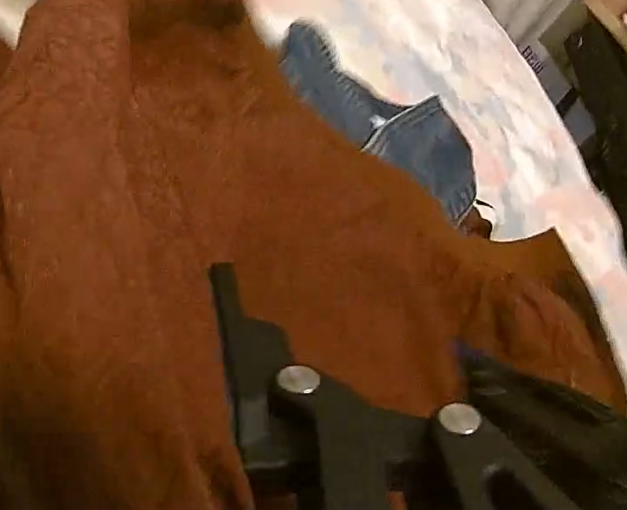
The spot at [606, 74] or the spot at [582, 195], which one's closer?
the spot at [582, 195]
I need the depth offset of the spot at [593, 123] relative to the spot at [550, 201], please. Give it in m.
approx. 0.66 m
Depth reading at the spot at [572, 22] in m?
approx. 1.34 m
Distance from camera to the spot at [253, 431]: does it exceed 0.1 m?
no
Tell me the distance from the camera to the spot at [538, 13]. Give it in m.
approx. 1.29 m
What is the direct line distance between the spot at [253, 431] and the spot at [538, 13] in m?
approx. 1.53 m
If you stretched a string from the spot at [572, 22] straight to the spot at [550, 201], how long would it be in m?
approx. 1.10 m
